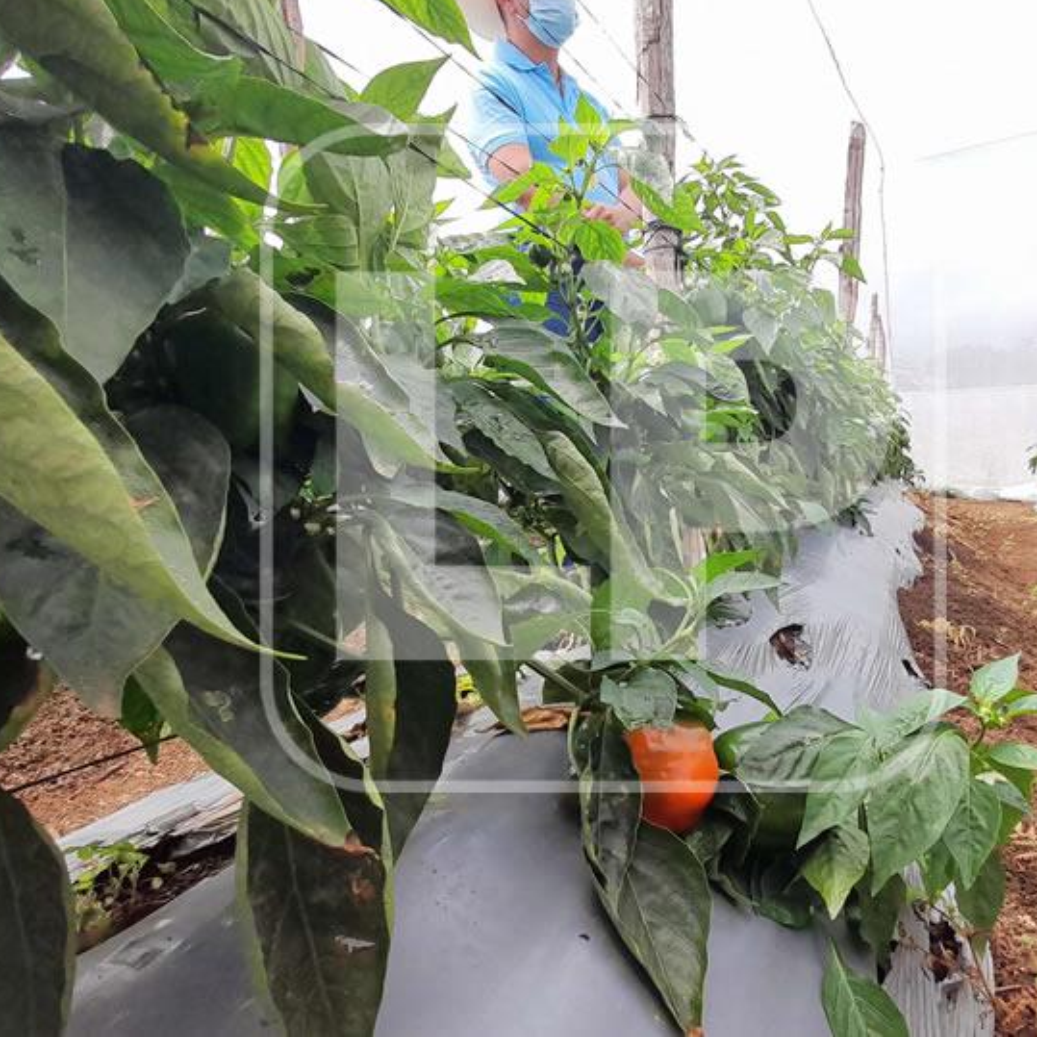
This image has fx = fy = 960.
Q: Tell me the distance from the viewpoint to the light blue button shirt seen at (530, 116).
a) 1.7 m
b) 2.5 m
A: b) 2.5 m
